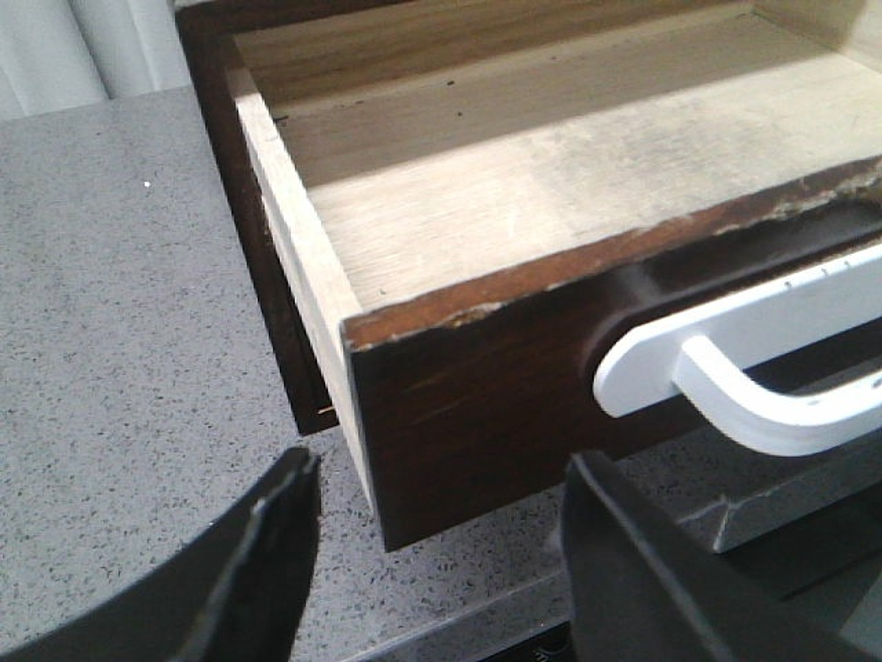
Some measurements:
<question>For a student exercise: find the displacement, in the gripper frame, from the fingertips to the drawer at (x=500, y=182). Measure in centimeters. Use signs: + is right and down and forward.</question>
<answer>(2.9, -1.6, 20.3)</answer>
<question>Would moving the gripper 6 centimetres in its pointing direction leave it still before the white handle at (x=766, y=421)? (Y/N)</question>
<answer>N.</answer>
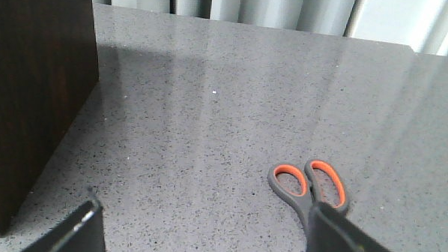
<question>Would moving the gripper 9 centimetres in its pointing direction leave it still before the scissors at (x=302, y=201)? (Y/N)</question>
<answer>Y.</answer>
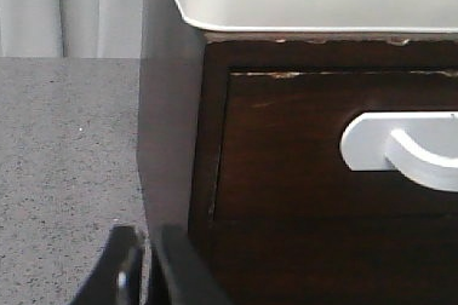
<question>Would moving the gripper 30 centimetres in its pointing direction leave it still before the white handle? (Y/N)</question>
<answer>N.</answer>
